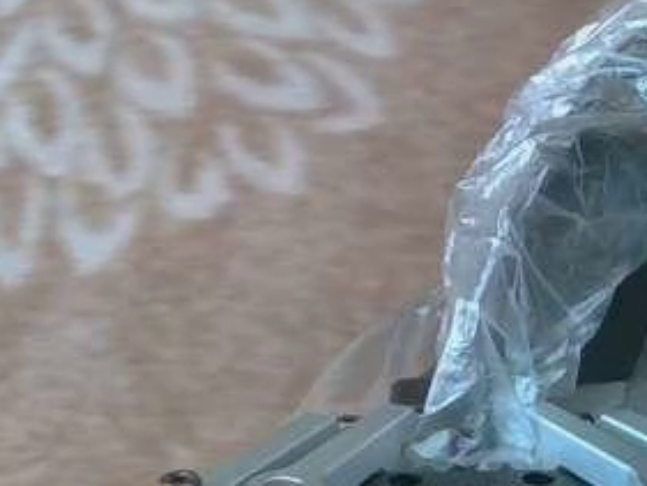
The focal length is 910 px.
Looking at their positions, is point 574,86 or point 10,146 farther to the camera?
point 10,146

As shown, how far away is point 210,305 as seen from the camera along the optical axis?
0.44 m

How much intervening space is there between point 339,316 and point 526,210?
0.28m

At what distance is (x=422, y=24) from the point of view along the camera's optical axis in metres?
0.50

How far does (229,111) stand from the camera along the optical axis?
47.7 cm

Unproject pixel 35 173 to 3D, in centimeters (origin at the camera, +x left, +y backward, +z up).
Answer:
(14.1, -45.9, 3.5)

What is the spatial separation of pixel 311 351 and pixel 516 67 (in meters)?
0.20

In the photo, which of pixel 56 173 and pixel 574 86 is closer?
pixel 574 86

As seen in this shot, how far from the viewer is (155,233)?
0.45 metres

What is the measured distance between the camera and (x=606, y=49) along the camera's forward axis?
6.84 inches

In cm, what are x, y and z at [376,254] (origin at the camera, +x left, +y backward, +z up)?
(-2.7, -45.0, -0.5)

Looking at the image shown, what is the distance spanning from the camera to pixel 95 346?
427mm

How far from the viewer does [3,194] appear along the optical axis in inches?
17.86

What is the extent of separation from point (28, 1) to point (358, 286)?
0.24 metres

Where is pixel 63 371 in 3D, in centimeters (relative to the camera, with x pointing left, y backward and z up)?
(11.5, -42.2, -5.7)

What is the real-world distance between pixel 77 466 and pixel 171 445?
0.132ft

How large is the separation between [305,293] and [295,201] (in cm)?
4.9

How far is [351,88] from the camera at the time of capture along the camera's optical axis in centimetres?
48.6

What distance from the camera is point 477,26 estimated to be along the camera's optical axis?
505 millimetres

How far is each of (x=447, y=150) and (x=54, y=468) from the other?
0.791 feet
